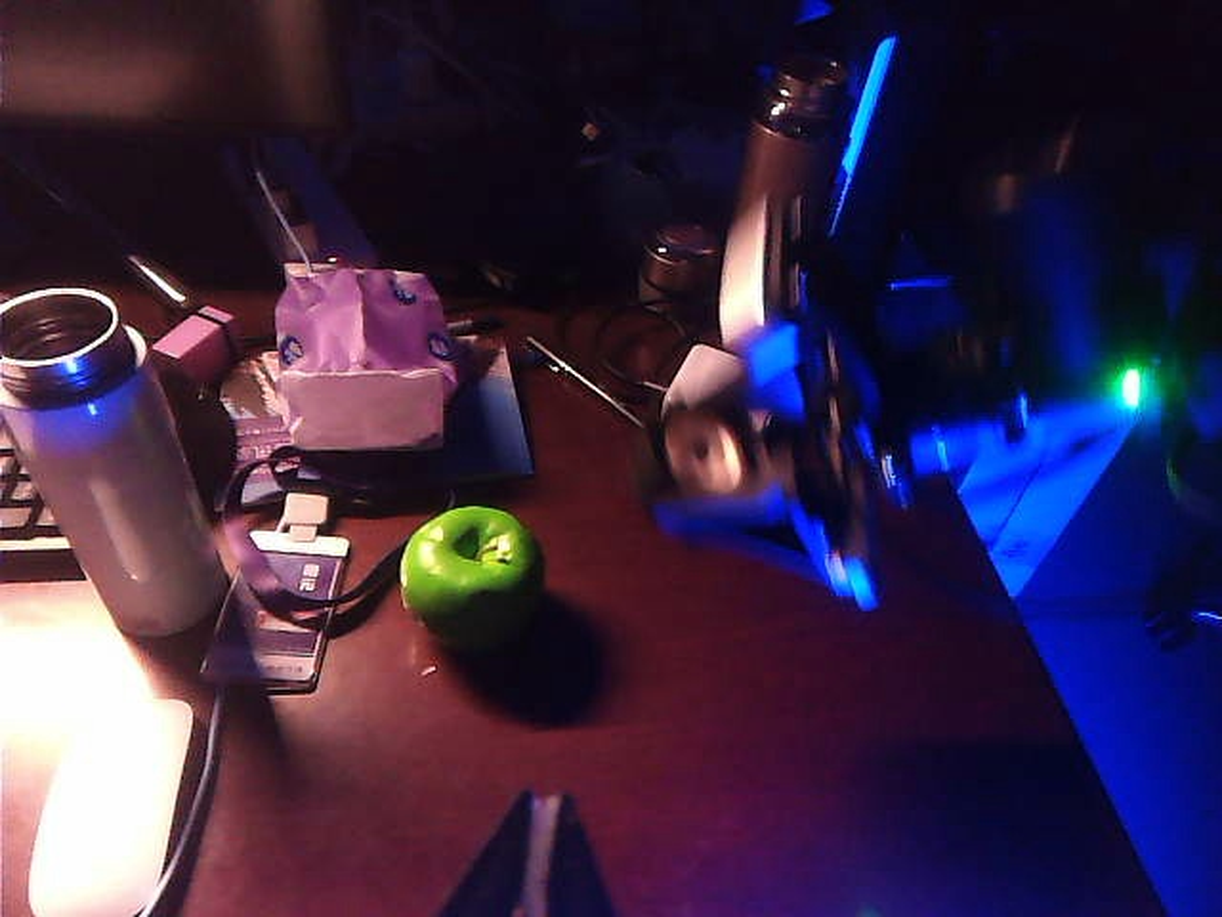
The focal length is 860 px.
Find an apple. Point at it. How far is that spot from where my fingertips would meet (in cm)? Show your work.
Where the fingertips would meet: pixel (542, 808), depth ~ 9.5 cm
Apple: pixel (470, 570), depth ~ 47.0 cm
Forward = object depth - fingertip depth = 47.0 - 9.5 = 37.5 cm
Right of the fingertips ~ -7.6 cm
Down from the fingertips ~ 2.1 cm
Distance = sqrt(forward**2 + right**2 + down**2) = sqrt(37.5**2 + (-7.6)**2 + 2.1**2) = 38.3 cm
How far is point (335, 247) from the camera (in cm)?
73.9
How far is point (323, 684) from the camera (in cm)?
49.1
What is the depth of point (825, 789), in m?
0.48
